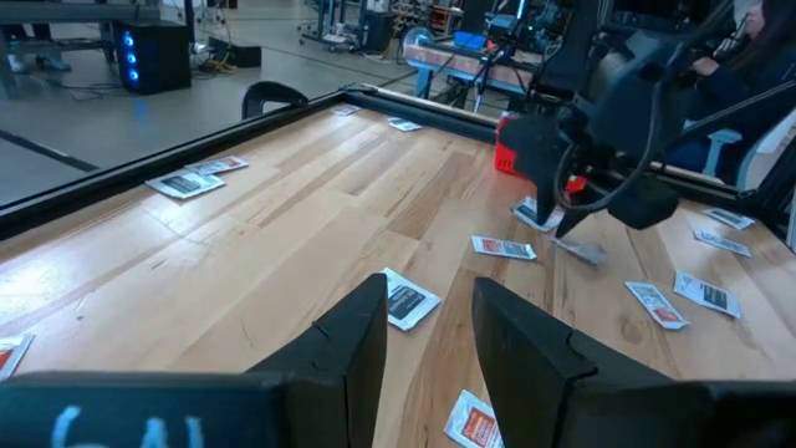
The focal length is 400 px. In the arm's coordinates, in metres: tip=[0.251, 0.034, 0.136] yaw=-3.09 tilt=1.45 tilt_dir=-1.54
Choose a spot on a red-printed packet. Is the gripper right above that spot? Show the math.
Red-printed packet: pixel (470, 428)
Going straight down, the gripper lands: below the picture
Error right in the picture ≈ 0.059 m
Error up in the picture ≈ 0.069 m
Picture right, in the arm's axes = (cos(yaw), sin(yaw)) = (cos(-3.09), sin(-3.09)) = (-0.999, -0.052)
Picture up, in the arm's axes = (-sin(yaw), cos(yaw)) = (0.052, -0.999)
Move = error right · picture right + error up · picture up = 0.059 · (-0.999, -0.052) + 0.069 · (0.052, -0.999) = (-0.055, -0.072) m
Goal = tip + move = (0.251, 0.034) + (-0.055, -0.072) = (0.196, -0.038) m
Length of the move = √((-0.055)² + (-0.072)²) = 0.091 m
Lined up (within 0.02 m)? 0.091 ≥ 0.02, so no
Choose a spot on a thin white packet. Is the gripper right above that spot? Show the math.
Thin white packet: pixel (644, 291)
Going straight down, the gripper lands: below the picture
Error right in the picture ≈ 0.258 m
Error up in the picture ≈ 0.236 m
Picture right, in the arm's axes = (cos(yaw), sin(yaw)) = (cos(-3.09), sin(-3.09)) = (-0.999, -0.052)
Picture up, in the arm's axes = (-sin(yaw), cos(yaw)) = (0.052, -0.999)
Move = error right · picture right + error up · picture up = 0.258 · (-0.999, -0.052) + 0.236 · (0.052, -0.999) = (-0.245, -0.249) m
Goal = tip + move = (0.251, 0.034) + (-0.245, -0.249) = (0.006, -0.215) m
Length of the move = √((-0.245)² + (-0.249)²) = 0.349 m
Lined up (within 0.02 m)? 0.349 ≥ 0.02, so no
